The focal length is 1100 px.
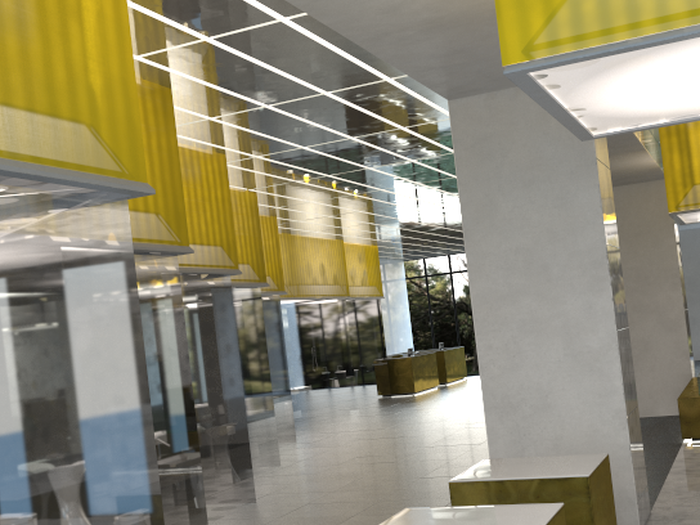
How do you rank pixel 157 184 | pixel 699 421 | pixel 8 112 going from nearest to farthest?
pixel 8 112 → pixel 157 184 → pixel 699 421

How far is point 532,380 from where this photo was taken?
1355cm

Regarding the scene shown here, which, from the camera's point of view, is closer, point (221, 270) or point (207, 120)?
point (207, 120)

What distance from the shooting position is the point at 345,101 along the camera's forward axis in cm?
1595

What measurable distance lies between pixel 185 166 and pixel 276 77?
3.84 meters

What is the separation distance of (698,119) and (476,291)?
14.6ft

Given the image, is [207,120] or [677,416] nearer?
[207,120]

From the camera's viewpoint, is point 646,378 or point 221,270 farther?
point 646,378

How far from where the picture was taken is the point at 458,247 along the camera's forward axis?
164ft

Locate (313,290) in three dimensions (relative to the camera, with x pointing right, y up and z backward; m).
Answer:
(-1.22, -0.89, -35.22)

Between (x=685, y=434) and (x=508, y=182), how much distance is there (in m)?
9.24

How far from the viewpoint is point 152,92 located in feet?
42.8

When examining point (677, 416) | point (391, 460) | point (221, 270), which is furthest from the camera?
point (677, 416)

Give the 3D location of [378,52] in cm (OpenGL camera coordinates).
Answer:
(26, 204, -1106)

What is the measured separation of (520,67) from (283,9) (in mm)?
4586

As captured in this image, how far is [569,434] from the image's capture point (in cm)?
1340

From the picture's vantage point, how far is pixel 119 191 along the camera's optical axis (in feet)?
25.4

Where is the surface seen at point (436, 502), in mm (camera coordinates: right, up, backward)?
(1261, -3604, -16646)

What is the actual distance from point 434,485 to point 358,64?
25.6ft

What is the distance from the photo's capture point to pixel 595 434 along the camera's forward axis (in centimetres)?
1331

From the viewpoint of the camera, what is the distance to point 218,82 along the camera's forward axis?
13.6 m

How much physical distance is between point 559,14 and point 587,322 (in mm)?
6994

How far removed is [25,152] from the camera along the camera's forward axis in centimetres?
666
